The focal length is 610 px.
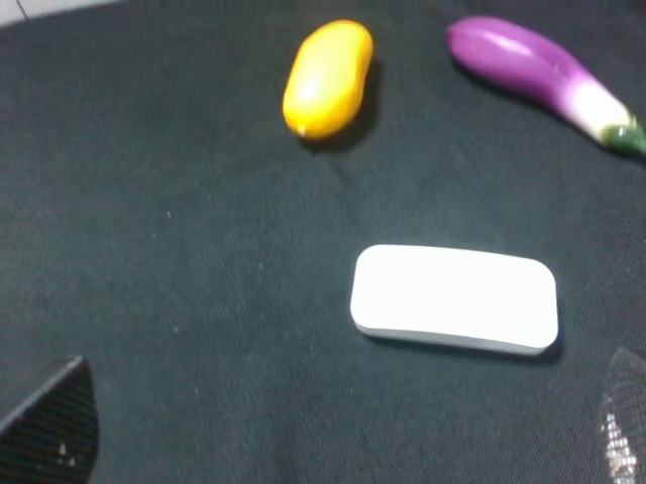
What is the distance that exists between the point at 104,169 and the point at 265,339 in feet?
0.704

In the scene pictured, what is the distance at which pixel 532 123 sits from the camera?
0.519 m

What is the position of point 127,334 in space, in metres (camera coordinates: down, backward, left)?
(0.063, -0.433, 0.141)

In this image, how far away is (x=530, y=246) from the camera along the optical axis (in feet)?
1.485

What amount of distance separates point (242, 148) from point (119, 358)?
7.90 inches

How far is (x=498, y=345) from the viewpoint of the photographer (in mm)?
403

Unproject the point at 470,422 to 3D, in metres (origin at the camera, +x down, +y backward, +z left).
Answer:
(0.112, -0.384, -0.089)

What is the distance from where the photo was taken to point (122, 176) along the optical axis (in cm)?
51.2

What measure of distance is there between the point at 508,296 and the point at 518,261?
3.0 cm

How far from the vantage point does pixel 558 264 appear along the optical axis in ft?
1.453

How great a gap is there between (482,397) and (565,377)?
5.6 centimetres

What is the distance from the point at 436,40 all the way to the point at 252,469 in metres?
0.424

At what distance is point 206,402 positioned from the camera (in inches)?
15.78

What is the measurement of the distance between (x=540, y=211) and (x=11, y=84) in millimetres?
491

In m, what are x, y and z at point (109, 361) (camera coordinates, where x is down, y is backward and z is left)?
(0.080, -0.422, 0.150)

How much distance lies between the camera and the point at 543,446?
1.226 ft

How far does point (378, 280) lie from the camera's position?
1.403ft

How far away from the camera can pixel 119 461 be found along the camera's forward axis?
382 millimetres
